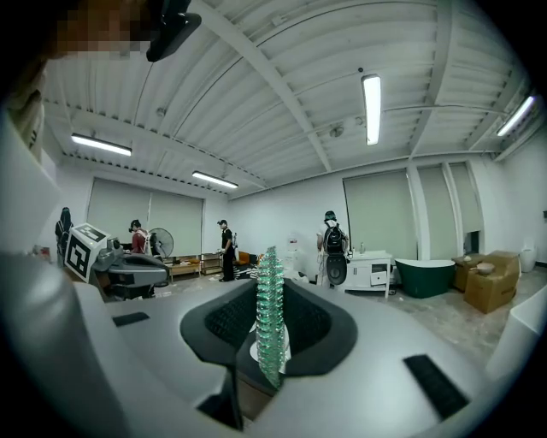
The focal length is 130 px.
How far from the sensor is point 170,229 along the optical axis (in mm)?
3286

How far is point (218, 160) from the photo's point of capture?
8.119 feet

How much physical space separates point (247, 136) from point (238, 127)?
25.4cm

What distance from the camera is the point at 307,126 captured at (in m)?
1.555

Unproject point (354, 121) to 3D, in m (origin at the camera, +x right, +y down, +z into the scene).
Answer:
(1.036, -1.233, 1.289)

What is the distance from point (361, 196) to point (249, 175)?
2.831 metres

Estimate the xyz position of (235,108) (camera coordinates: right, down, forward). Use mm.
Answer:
(-516, -1424, 1354)

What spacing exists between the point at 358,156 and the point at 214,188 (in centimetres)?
435.7

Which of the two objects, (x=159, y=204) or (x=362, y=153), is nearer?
(x=362, y=153)

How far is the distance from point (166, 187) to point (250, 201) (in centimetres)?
270.1

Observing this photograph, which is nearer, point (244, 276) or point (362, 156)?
point (362, 156)

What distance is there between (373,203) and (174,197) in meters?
5.498

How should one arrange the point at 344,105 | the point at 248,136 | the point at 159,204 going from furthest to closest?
the point at 159,204, the point at 248,136, the point at 344,105

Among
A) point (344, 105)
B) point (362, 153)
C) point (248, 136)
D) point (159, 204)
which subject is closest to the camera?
point (344, 105)

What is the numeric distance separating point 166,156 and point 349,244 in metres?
4.480

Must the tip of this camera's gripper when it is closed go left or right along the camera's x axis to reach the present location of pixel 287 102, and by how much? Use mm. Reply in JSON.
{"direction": "right", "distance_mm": 156}

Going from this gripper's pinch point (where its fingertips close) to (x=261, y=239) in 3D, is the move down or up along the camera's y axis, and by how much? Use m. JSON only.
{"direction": "down", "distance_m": 0.652}

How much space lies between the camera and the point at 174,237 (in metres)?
3.366

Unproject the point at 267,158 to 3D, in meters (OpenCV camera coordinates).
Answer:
(-0.148, -1.255, 2.644)

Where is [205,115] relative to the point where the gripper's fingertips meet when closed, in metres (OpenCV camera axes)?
(-0.957, -1.455, 1.282)

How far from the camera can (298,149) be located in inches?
91.88

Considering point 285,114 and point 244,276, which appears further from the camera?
point 244,276

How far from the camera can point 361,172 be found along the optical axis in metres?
2.600

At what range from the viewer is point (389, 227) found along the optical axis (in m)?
2.232

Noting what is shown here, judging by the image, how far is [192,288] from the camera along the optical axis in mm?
2473

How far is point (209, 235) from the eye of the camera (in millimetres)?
4154

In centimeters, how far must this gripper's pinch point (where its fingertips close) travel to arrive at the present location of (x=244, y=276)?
358.2
